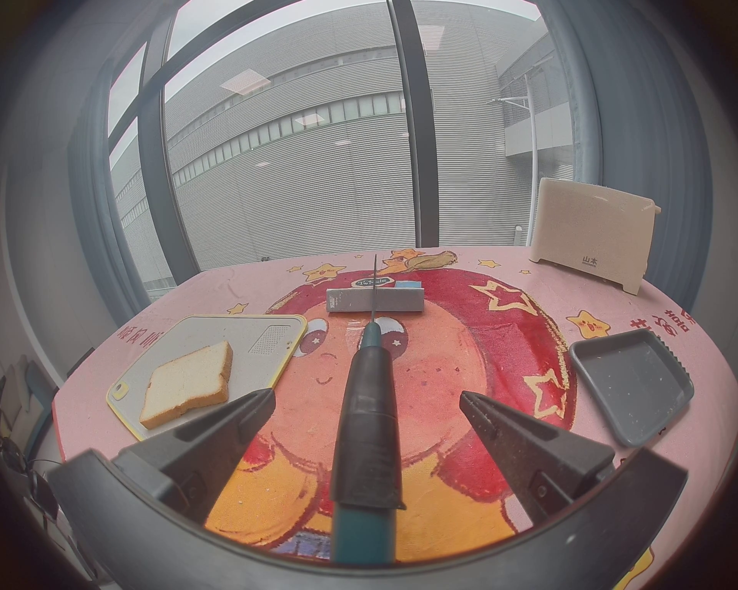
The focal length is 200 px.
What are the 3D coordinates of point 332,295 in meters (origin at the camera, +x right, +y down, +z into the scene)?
(-0.042, 0.001, 0.230)

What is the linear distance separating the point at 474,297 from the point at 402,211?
644 mm

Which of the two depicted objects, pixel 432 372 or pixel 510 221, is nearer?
pixel 432 372

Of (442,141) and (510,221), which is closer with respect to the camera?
(442,141)

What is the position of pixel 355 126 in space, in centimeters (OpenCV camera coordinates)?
(-5.0, -64.2, 62.4)

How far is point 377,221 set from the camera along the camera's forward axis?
810 millimetres

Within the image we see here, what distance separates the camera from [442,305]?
22.4cm

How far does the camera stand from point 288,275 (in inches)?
14.09

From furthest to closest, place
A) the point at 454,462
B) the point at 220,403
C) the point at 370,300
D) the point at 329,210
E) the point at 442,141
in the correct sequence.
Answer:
the point at 329,210 > the point at 442,141 > the point at 370,300 > the point at 220,403 > the point at 454,462

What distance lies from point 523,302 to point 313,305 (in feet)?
0.871

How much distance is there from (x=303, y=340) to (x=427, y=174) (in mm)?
625

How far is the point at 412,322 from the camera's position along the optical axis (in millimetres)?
204

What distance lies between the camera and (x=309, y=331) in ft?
0.684

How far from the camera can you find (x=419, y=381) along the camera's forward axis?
141mm

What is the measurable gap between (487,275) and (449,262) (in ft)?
0.242

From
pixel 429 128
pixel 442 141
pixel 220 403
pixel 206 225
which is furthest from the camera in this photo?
pixel 206 225

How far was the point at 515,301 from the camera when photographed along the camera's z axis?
0.210 meters

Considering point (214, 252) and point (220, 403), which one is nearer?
point (220, 403)

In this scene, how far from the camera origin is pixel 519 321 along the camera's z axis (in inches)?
7.04

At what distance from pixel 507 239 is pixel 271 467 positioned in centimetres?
95.4

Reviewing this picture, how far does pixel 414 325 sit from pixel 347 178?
0.744 m

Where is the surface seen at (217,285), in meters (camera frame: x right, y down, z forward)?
(-0.323, -0.020, 0.366)

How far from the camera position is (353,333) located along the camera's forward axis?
7.79 inches
